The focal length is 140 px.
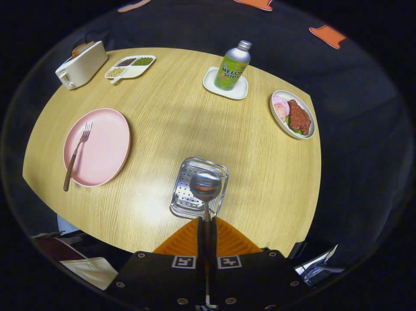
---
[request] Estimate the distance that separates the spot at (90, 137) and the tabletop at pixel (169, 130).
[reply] The distance from the spot at (90, 137) to the tabletop at pixel (169, 130) is 0.209 m.
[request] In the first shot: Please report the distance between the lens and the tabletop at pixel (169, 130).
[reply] From where the picture was taken, the tabletop at pixel (169, 130) is about 0.311 m away.
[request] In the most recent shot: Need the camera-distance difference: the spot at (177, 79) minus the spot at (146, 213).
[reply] The spot at (177, 79) is more remote from the camera than the spot at (146, 213) by 0.094 m.
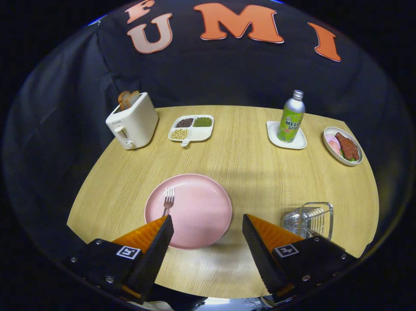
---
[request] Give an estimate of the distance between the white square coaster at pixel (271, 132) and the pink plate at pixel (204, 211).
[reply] The distance from the white square coaster at pixel (271, 132) to the pink plate at pixel (204, 211) is 0.354 m.
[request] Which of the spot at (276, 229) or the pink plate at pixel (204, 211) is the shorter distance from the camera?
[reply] Out of the spot at (276, 229) and the pink plate at pixel (204, 211), closest to the camera is the spot at (276, 229).
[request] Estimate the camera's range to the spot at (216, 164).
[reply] The spot at (216, 164) lies at roughly 0.386 m from the camera.
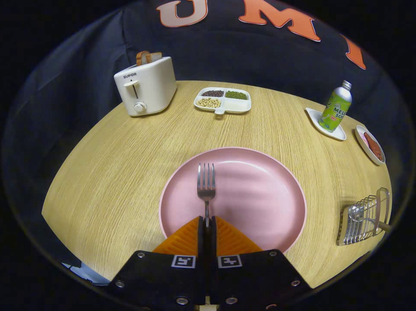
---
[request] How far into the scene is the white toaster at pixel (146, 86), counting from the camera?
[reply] The image puts the white toaster at pixel (146, 86) at a depth of 0.267 m.
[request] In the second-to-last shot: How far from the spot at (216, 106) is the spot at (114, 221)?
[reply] The 3D distance between the spot at (114, 221) and the spot at (216, 106) comes to 0.639 m.
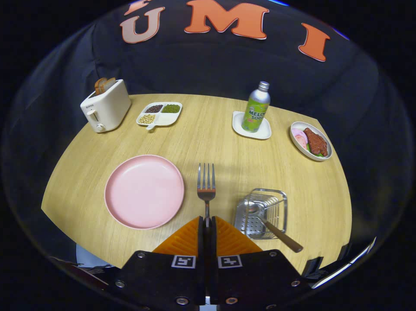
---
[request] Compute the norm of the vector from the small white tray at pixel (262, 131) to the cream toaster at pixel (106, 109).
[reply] The segment joining the small white tray at pixel (262, 131) and the cream toaster at pixel (106, 109) has a length of 0.531 m.
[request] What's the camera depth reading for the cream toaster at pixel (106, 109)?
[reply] Relative to the camera, the cream toaster at pixel (106, 109) sits at a depth of 0.350 m.
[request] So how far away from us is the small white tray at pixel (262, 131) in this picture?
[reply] From the lens, the small white tray at pixel (262, 131) is about 0.447 m away.
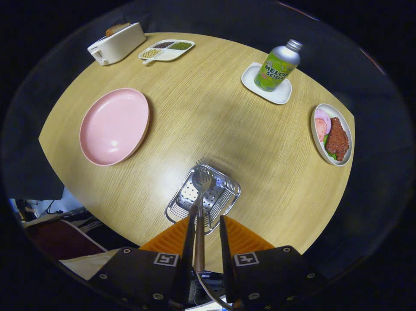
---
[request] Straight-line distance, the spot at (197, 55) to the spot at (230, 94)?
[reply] The spot at (197, 55) and the spot at (230, 94) sit about 0.190 m from each other.
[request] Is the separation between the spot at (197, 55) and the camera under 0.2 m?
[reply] no
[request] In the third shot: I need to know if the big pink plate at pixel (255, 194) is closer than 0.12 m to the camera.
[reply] no
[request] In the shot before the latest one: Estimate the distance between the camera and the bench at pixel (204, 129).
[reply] The camera is separated from the bench at pixel (204, 129) by 0.447 m.
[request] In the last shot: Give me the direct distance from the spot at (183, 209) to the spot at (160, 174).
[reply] The estimated distance from the spot at (160, 174) to the spot at (183, 209) is 0.093 m.
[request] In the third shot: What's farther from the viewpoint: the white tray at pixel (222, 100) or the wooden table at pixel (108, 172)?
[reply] Measured from the camera, the farther of the white tray at pixel (222, 100) and the wooden table at pixel (108, 172) is the white tray.
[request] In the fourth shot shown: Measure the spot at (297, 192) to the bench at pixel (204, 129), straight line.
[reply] The real-world distance between the spot at (297, 192) and the bench at pixel (204, 129) is approximately 0.355 m.
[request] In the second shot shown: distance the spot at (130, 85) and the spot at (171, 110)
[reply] The straight-line distance between the spot at (130, 85) and the spot at (171, 110) is 0.379 m.
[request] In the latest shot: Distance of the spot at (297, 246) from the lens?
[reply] From the look of it, the spot at (297, 246) is 0.259 m from the camera.
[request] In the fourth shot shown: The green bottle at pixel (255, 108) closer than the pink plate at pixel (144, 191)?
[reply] no
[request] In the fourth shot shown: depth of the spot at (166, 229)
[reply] The distance between the lens and the spot at (166, 229) is 0.250 m.
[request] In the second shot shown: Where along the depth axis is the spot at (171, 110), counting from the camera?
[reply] From the look of it, the spot at (171, 110) is 0.639 m from the camera.
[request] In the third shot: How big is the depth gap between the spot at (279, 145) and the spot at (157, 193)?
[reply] From the camera, the spot at (279, 145) is more distant than the spot at (157, 193) by 0.064 m.
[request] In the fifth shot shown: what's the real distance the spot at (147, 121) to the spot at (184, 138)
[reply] Between the spot at (147, 121) and the spot at (184, 138), the distance is 0.085 m.
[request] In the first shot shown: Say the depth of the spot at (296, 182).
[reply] In camera coordinates, the spot at (296, 182) has a depth of 0.348 m.
